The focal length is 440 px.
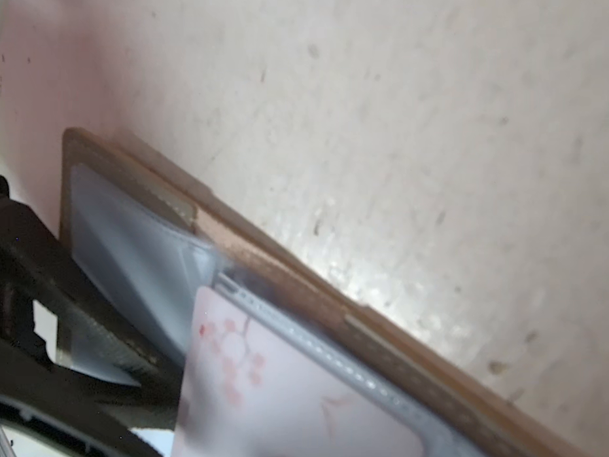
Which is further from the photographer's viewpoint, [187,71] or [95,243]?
[95,243]

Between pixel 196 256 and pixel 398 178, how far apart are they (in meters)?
0.050

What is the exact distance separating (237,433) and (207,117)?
0.067m

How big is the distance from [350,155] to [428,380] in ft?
0.126

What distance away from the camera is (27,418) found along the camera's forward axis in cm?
8.2

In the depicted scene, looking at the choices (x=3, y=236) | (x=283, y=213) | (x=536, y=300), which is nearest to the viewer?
(x=536, y=300)

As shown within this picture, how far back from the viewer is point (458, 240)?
71 mm

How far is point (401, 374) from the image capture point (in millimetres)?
78

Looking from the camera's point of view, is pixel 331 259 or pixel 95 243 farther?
pixel 95 243

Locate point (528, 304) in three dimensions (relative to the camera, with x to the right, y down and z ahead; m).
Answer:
(0.031, 0.011, 0.067)

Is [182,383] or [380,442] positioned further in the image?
[182,383]

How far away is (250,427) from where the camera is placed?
0.094m

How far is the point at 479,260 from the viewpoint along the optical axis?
70 millimetres

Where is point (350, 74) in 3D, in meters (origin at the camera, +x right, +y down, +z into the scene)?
(0.007, -0.023, 0.076)

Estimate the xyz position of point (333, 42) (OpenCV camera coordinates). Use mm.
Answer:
(4, -28, 76)

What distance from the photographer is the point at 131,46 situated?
0.110 m

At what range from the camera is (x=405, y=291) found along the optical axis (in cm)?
7.7

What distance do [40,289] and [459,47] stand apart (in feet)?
0.358

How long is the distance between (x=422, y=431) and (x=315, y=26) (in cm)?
6.6

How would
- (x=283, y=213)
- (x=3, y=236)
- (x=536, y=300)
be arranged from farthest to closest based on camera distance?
1. (x=3, y=236)
2. (x=283, y=213)
3. (x=536, y=300)

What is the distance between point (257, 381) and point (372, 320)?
0.092 feet

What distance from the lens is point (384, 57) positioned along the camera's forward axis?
2.84 inches

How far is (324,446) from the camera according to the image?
0.084m
